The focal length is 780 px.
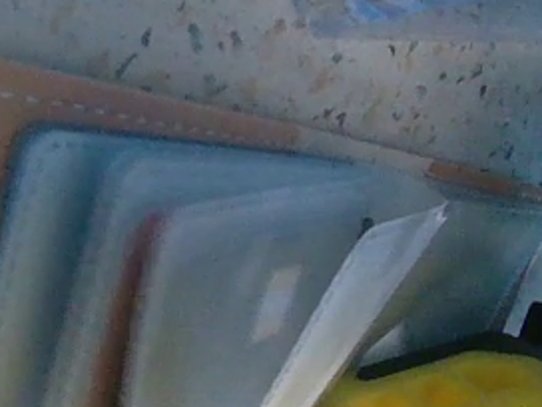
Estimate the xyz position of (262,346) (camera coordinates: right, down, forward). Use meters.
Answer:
(-0.001, 0.021, 0.113)

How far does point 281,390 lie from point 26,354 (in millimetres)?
46

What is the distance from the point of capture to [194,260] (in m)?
0.10

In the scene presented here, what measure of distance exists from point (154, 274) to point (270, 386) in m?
0.04

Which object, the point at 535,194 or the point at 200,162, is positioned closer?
the point at 200,162

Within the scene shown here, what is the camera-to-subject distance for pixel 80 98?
0.09m

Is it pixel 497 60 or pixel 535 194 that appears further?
pixel 535 194

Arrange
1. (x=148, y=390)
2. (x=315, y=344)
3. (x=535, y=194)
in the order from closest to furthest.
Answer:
(x=148, y=390) → (x=315, y=344) → (x=535, y=194)

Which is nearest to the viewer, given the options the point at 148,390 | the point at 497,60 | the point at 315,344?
the point at 148,390

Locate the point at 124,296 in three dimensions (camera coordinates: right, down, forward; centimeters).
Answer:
(-1.8, 1.1, 9.3)

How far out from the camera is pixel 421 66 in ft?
0.45

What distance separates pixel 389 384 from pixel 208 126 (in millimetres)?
70

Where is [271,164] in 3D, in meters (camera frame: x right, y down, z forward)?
(0.000, -0.005, 0.113)

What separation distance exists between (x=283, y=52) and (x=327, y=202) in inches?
0.99

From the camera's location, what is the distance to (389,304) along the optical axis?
156 millimetres

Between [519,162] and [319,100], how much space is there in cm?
7.6

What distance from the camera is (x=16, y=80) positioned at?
3.20 inches

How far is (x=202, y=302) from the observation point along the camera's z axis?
99mm

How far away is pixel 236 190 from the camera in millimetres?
106

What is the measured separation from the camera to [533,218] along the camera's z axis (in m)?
0.19

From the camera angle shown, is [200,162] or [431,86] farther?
[431,86]

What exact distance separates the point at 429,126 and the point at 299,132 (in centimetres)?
3.7

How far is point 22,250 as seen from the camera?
86 mm
